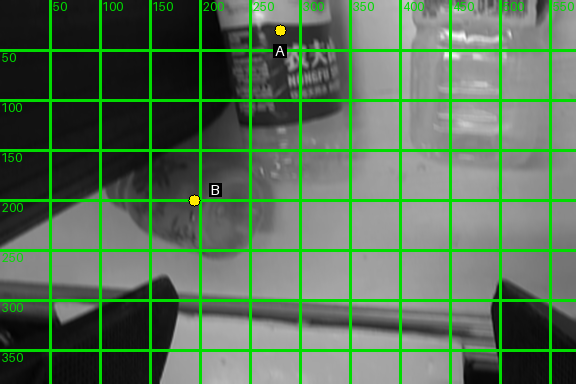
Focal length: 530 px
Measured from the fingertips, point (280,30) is 17.4 cm away.
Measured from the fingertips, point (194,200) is 20.4 cm away.
